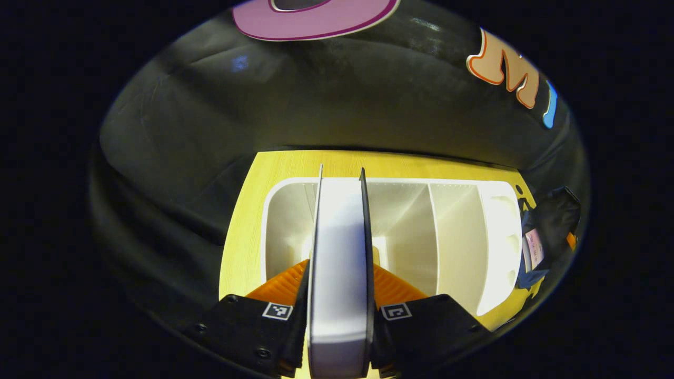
Of the pair the point at (338,291) and the point at (393,150), the one farther out is the point at (393,150).
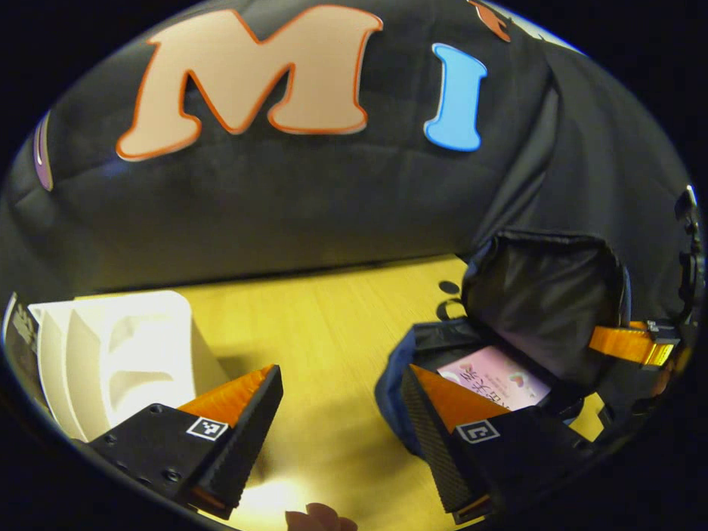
Of the pair the point at (288,240) and the point at (382,437), the one farther out is the point at (288,240).
